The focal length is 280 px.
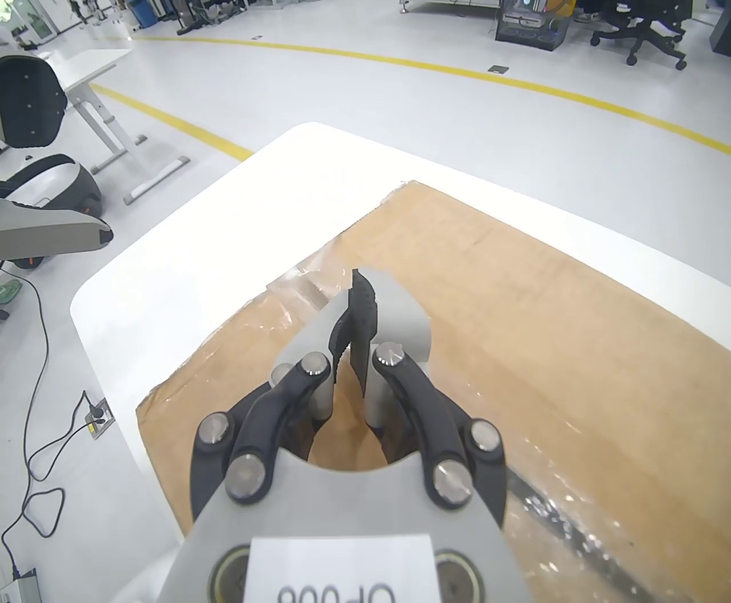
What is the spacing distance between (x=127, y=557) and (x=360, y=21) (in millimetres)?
4100

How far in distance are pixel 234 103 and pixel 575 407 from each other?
8.818 feet

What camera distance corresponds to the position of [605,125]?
1347 mm

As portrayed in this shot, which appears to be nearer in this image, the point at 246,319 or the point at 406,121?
the point at 246,319

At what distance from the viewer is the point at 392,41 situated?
2.257 meters

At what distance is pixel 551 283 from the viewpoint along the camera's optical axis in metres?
0.147

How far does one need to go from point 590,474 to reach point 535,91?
7.385 ft

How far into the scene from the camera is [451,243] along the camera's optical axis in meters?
0.171

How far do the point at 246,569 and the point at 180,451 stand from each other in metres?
0.115

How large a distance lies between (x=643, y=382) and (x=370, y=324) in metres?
0.132

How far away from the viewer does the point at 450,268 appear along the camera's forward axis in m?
0.161

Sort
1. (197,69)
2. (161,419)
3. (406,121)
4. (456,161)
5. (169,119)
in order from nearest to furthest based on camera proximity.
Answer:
1. (161,419)
2. (456,161)
3. (406,121)
4. (169,119)
5. (197,69)

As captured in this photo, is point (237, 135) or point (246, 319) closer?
point (246, 319)

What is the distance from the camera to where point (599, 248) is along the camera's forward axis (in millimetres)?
330

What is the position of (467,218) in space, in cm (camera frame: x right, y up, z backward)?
(7.6, 4.8, -18.0)

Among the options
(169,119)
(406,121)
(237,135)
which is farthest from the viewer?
(169,119)

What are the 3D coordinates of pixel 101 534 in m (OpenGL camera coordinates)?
(-0.766, -0.745, -0.752)

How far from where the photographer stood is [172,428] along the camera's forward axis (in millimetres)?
140

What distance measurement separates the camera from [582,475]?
100 mm

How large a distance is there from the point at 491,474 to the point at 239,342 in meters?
0.135

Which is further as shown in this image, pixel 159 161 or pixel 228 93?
pixel 228 93

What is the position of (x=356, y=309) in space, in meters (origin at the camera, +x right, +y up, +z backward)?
(0.001, -0.007, -0.112)

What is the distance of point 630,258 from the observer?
31.5 cm
